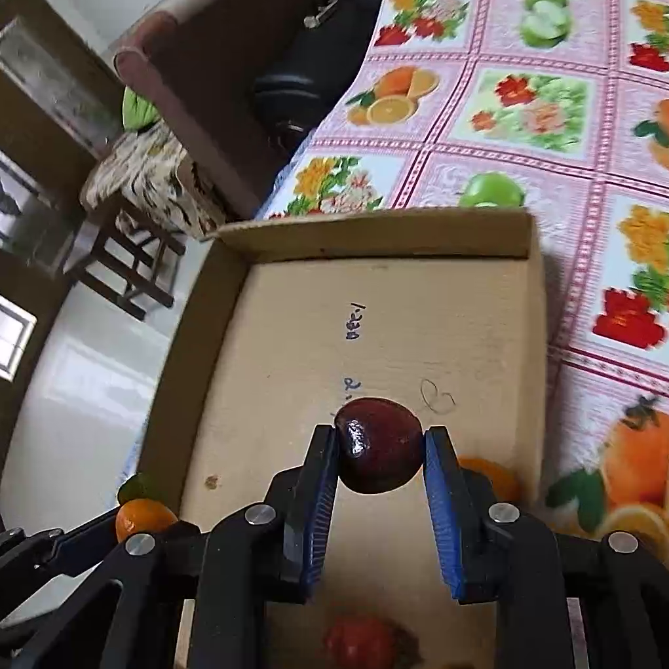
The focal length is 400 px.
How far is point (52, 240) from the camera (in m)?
2.12
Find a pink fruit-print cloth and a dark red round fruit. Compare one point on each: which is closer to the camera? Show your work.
Pink fruit-print cloth: pixel (597, 158), depth: about 21.9 cm
Dark red round fruit: pixel (379, 450), depth: about 11.7 cm
Compare the depths: 11.7 < 21.9
Answer: dark red round fruit
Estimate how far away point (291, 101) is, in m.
1.05
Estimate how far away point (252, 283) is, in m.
0.27
